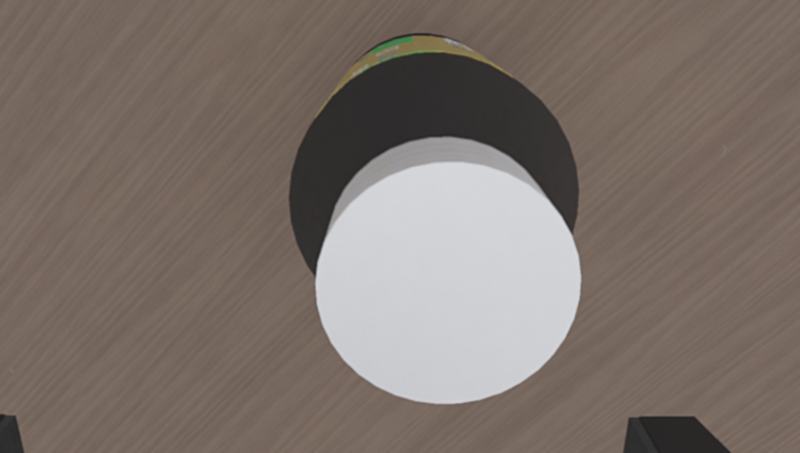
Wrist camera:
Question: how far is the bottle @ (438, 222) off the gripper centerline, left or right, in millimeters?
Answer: 16 millimeters to the right

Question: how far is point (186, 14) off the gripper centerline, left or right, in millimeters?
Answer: 41 millimeters to the left

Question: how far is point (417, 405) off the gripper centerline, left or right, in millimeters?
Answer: 18 millimeters to the right

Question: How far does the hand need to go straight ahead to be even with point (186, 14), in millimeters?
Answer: 86 millimeters

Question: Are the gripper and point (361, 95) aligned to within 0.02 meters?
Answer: no

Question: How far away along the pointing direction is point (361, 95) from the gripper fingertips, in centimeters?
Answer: 0.9 centimeters

